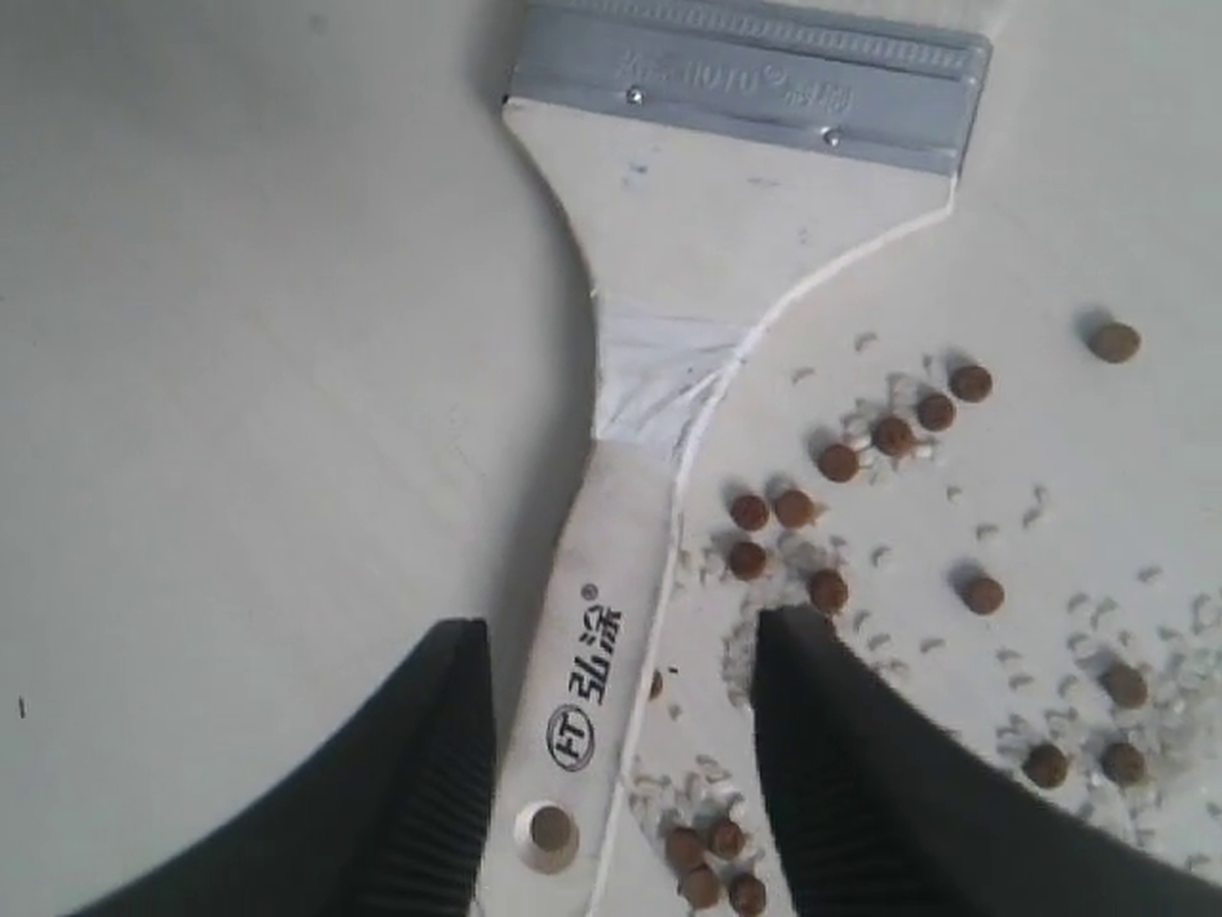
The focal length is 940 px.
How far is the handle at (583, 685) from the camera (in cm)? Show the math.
Actual span ≈ 2.3 cm
Opposite edges: (527, 672), (640, 699)
Span in the image = √((640 − 527)² + (699 − 672)²) = 116 px
Distance = focal length × actual span ÷ span in the image = 940 × 2.3 ÷ 116 = 18.6 cm
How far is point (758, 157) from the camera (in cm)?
19.9
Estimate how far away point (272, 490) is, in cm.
21.5
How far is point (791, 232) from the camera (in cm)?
19.4
